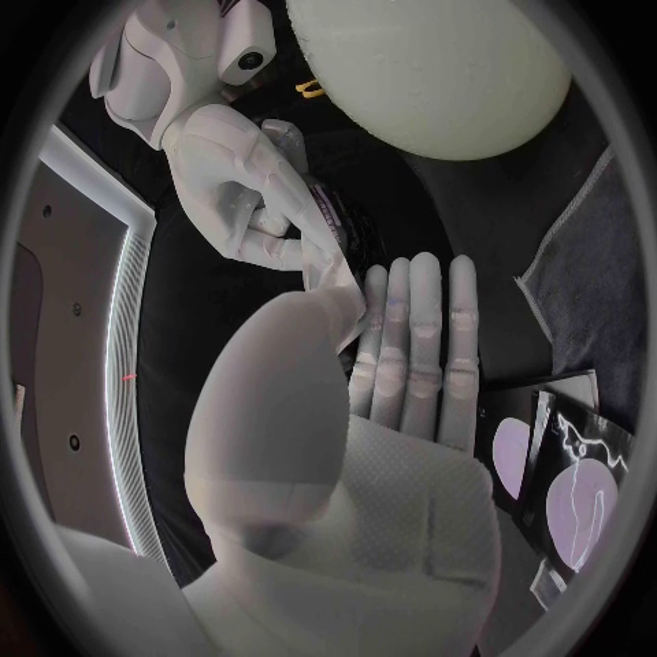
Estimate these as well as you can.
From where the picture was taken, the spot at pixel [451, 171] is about 17.3 cm away.
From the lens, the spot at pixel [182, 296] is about 73.6 cm away.
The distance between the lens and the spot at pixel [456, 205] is 18.4 cm.
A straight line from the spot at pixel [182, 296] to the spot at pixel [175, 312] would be 7.9 cm long.
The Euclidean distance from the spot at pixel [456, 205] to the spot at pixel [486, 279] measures 8.5 cm.
